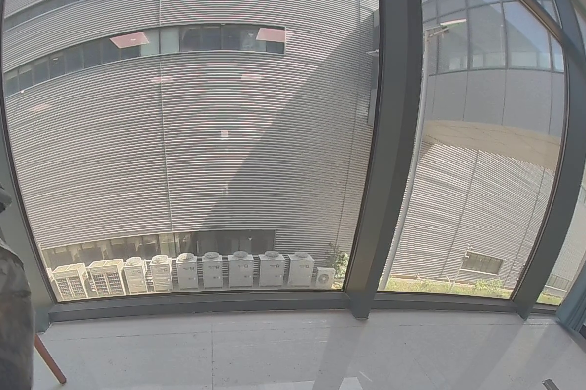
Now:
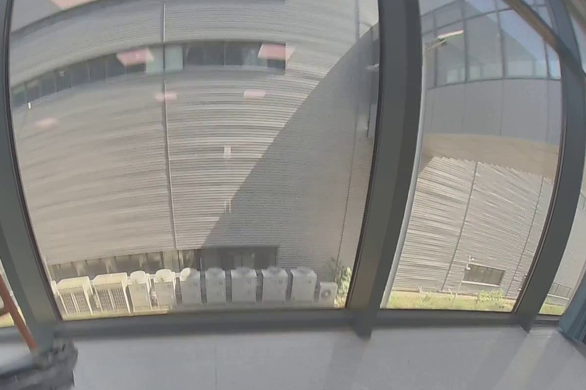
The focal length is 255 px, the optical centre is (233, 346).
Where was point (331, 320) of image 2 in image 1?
[328, 303]
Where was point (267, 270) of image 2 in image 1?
[265, 254]
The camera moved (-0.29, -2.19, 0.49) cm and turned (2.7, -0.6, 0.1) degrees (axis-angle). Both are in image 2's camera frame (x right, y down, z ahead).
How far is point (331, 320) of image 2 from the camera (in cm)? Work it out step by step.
Same point in image 1: (328, 303)
Lens distortion: small
With the camera's turn undone = (328, 303) rotated by (-2.7, 0.6, -0.1) degrees = (330, 315)
Disparity in y = 315 − 320 = -5 px, too small to triangulate
Depth ≈ 113.0 cm
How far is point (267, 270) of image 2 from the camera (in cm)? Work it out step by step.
Same point in image 1: (265, 254)
Lens distortion: small
With the camera's turn undone = (265, 254) rotated by (-2.7, 0.6, -0.1) degrees = (267, 267)
Disparity in y = 267 − 270 = -3 px, too small to triangulate
Depth ≈ 108.8 cm
